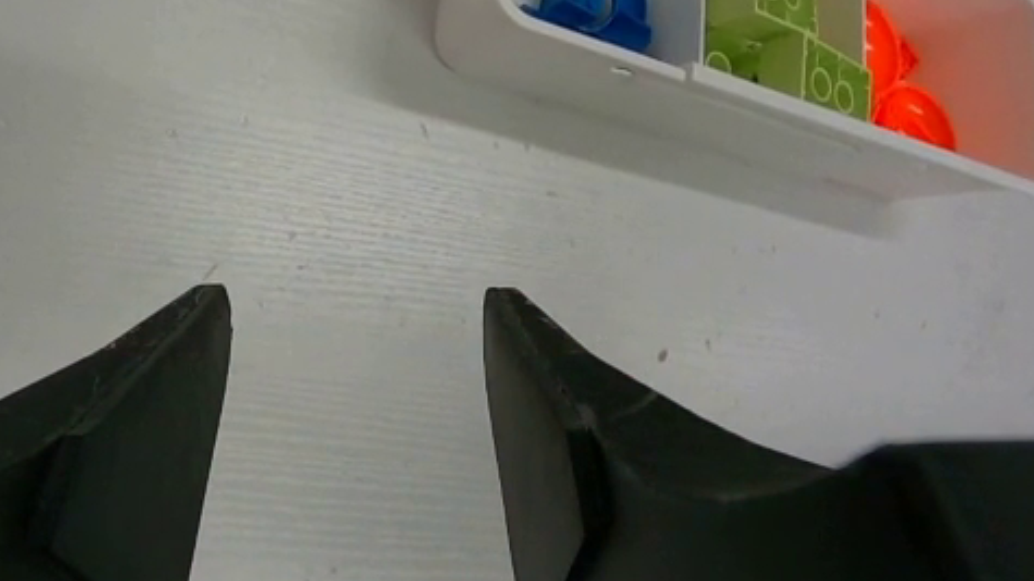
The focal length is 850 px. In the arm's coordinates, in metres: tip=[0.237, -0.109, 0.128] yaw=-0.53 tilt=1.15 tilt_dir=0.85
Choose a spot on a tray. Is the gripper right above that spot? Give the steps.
Tray: pixel (560, 59)
Spot straight below the gripper: (218, 349)
Offset right in the image ≈ 0.098 m
Offset up in the image ≈ 0.093 m
Image right, in the arm's axes = (cos(yaw), sin(yaw)) = (cos(-0.53), sin(-0.53)) = (0.863, -0.506)
Image up, in the arm's axes = (-sin(yaw), cos(yaw)) = (0.506, 0.863)
Move = offset right · image right + offset up · image up = 0.098 · (0.863, -0.506) + 0.093 · (0.506, 0.863) = (0.132, 0.031) m
New position = tip + move = (0.237, -0.109) + (0.132, 0.031) = (0.369, -0.078) m
Distance to move = √(0.132² + 0.031²) = 0.136 m
Lined up (within 0.02 m)? 0.136 ≥ 0.02, so no
